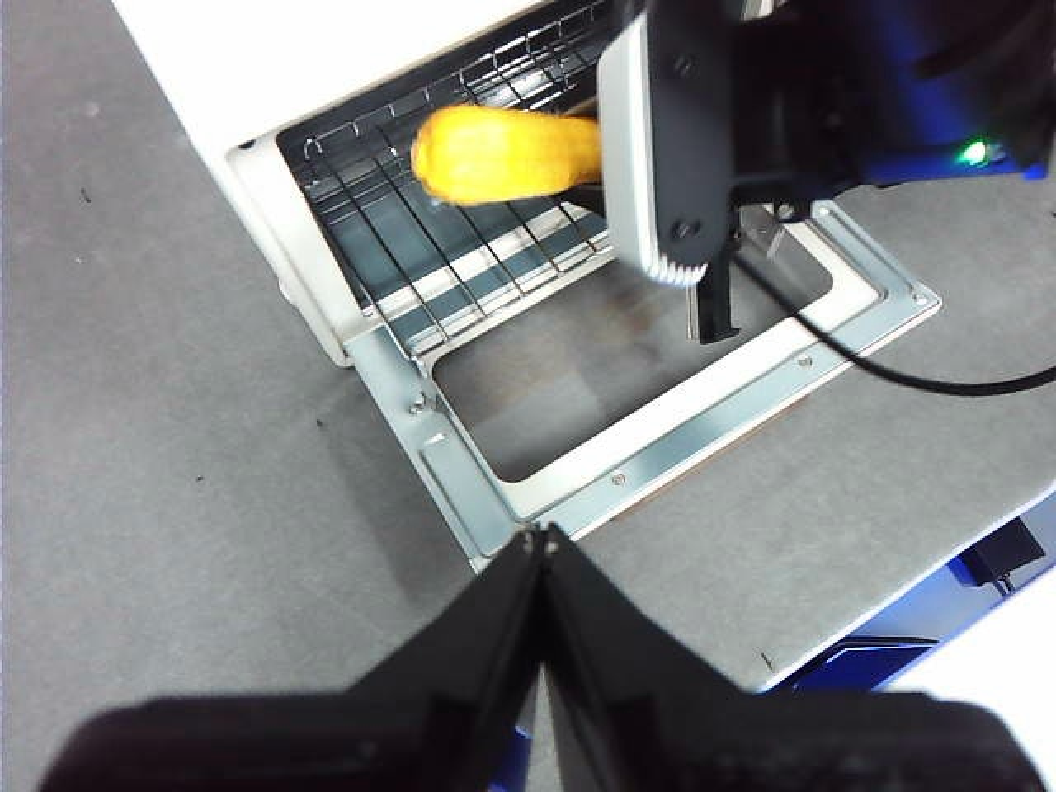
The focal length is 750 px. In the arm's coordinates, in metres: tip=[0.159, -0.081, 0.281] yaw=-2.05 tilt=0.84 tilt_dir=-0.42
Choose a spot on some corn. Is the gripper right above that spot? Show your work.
Corn: at (474, 155)
Going straight down, the gripper lands at: (582, 720)
Gap right in the picture ≈ -0.024 m
Gap up in the picture ≈ 0.134 m
Picture right, in the arm's axes = (cos(yaw), sin(yaw)) = (cos(-2.05), sin(-2.05)) = (-0.461, -0.887)
Picture up, in the arm's axes = (-sin(yaw), cos(yaw)) = (0.887, -0.461)
Move = gap right × picture right + gap up × picture up = -0.024 × (-0.461, -0.887) + 0.134 × (0.887, -0.461) = (0.130, -0.040) m
Target = tip + move = (0.159, -0.081) + (0.130, -0.040) = (0.289, -0.121) m
Length of the move = √(0.130² + (-0.040)²) = 0.136 m
Lined up (within 0.02 m)? 0.136 ≥ 0.02, so no
